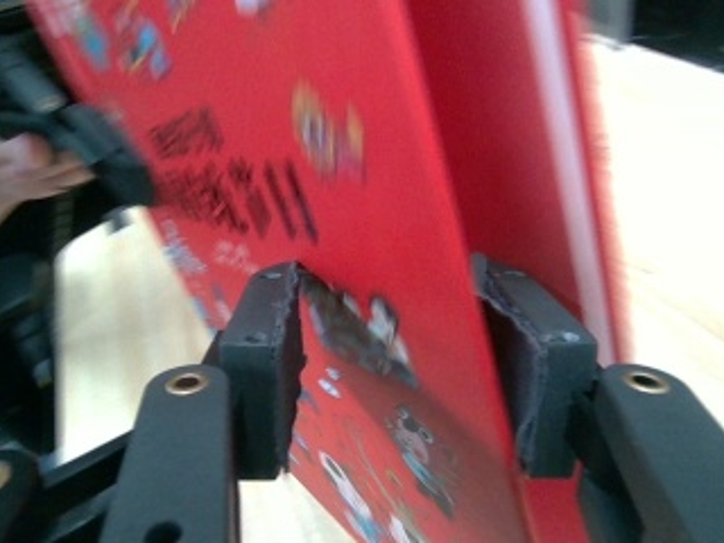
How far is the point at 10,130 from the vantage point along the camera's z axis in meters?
0.203

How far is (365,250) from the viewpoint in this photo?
0.102 metres

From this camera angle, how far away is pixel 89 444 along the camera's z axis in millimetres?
354

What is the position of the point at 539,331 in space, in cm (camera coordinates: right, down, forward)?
(2.5, 0.9, 7.1)

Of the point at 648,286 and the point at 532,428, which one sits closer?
the point at 532,428

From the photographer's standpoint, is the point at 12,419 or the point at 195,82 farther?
the point at 12,419

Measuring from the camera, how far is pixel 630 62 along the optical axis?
1.490 feet

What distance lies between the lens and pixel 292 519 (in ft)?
0.914

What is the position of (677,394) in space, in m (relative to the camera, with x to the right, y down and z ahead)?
(0.041, 0.016, 0.065)

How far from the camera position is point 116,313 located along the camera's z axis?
0.441 metres

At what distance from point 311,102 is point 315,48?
1.1 centimetres

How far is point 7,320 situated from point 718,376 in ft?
1.698

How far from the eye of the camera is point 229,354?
0.070m

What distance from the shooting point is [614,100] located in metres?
0.426

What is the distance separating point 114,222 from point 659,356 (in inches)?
20.83

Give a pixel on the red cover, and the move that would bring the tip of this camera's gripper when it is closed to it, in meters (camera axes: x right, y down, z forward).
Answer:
(376, 227), offset (-0.002, -0.015, -0.018)

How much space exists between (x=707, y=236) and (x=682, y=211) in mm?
25

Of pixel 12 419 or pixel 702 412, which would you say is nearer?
pixel 702 412
